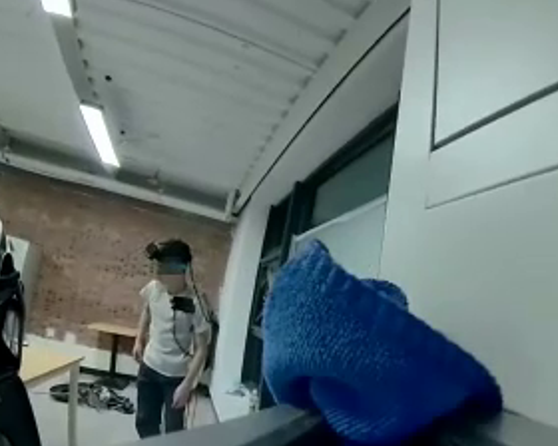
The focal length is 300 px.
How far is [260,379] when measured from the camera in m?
2.79

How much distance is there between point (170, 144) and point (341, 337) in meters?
3.77

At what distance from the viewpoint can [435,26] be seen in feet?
0.50

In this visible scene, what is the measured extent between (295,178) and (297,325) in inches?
117.70

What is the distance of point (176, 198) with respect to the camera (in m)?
4.37

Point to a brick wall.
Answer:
(68, 245)

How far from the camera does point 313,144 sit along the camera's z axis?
7.833ft

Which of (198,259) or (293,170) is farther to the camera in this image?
(198,259)

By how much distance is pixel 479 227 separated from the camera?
0.09m

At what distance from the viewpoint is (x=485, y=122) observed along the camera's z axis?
0.326 ft

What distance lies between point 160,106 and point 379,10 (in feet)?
7.13

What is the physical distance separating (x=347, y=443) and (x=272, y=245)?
3455 millimetres

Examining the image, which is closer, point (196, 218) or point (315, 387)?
point (315, 387)

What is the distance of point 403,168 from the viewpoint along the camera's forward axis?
0.478 feet

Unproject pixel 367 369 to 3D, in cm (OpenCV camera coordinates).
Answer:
(2.1, 3.7, 6.8)

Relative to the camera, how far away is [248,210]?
13.122 feet

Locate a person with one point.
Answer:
[166, 335]

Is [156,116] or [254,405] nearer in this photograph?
[254,405]

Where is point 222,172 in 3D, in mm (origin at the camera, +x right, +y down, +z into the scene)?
(-723, -639, 3943)
